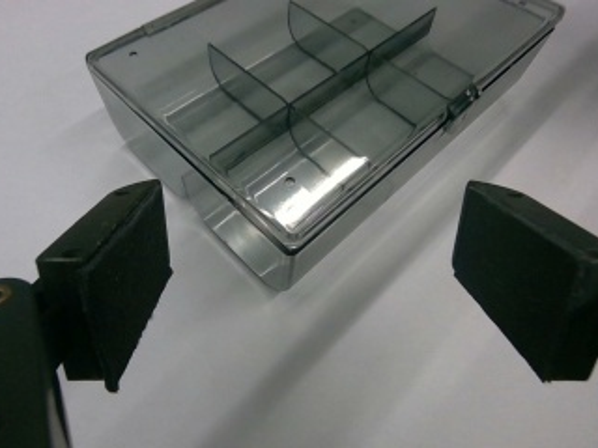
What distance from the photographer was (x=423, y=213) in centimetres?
19.4

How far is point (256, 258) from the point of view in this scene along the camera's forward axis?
0.158m

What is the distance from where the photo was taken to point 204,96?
22.1cm

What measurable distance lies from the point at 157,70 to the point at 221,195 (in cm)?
9.3

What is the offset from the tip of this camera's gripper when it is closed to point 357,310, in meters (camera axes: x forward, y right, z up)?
(0.055, 0.019, -0.033)

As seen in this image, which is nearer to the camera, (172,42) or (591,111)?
(172,42)

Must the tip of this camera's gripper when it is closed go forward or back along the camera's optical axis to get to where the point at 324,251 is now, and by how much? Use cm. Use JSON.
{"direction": "forward", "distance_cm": 5.2}

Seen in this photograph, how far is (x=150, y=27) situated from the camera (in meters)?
0.177

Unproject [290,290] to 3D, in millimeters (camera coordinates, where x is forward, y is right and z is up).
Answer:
(169, -4, -28)

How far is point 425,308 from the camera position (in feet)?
0.555

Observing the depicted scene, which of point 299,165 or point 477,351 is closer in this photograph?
point 477,351

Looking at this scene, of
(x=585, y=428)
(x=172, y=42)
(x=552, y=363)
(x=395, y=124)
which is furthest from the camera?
(x=395, y=124)

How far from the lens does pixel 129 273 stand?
0.084 metres

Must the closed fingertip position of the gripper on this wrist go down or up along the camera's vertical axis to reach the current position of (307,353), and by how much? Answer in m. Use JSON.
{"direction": "down", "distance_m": 0.048}

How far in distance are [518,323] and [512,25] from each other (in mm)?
184

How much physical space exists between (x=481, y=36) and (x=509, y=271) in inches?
7.25

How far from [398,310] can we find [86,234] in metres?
0.127

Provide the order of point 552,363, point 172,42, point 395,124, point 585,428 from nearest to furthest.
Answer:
point 552,363 < point 585,428 < point 172,42 < point 395,124

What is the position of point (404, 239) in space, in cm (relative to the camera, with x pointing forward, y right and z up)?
(18.6, 4.7, -0.7)

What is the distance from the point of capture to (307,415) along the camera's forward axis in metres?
0.145

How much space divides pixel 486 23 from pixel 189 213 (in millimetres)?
184

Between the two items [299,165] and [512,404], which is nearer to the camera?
[512,404]

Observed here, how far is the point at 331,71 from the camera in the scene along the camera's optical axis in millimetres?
240

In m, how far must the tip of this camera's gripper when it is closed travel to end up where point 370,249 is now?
0.075

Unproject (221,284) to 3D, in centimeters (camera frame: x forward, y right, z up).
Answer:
(16.8, -3.3, -2.5)

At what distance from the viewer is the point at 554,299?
7.8cm

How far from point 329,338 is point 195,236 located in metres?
0.073
